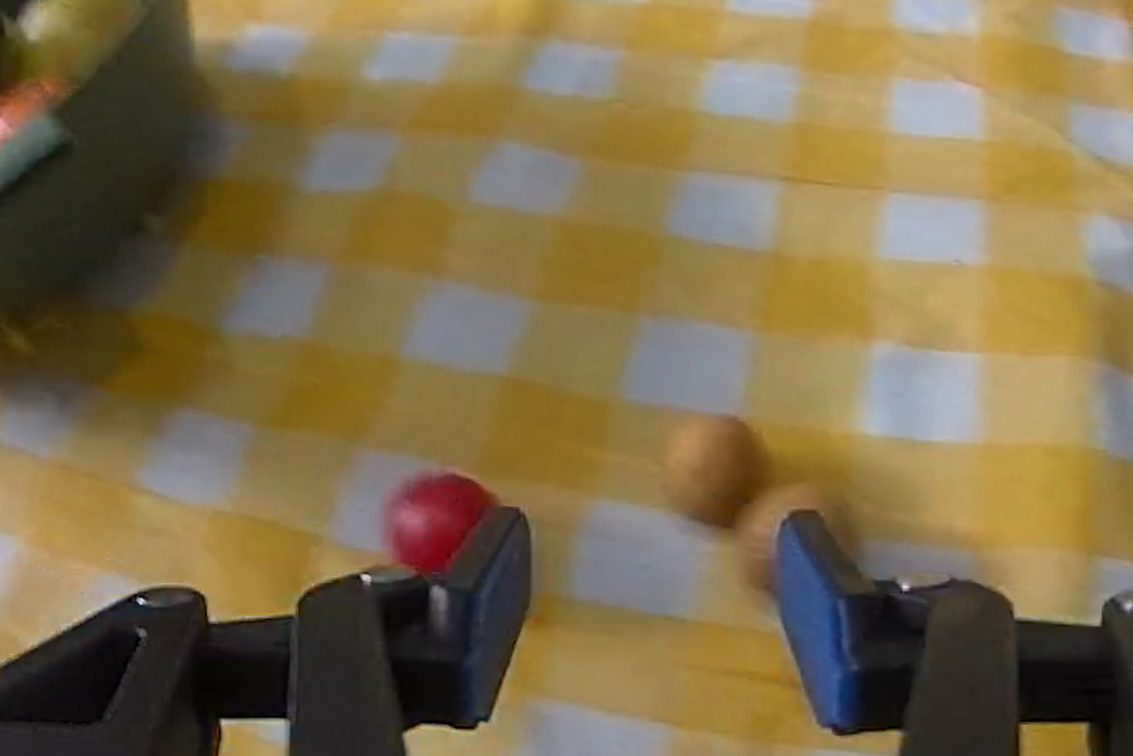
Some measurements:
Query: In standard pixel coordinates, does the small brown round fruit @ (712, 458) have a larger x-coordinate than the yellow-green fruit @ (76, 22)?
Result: yes
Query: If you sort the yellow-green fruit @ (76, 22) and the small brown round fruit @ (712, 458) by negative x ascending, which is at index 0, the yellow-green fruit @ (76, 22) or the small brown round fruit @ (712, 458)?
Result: the small brown round fruit
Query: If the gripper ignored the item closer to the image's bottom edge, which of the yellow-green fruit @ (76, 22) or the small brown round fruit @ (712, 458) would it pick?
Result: the yellow-green fruit
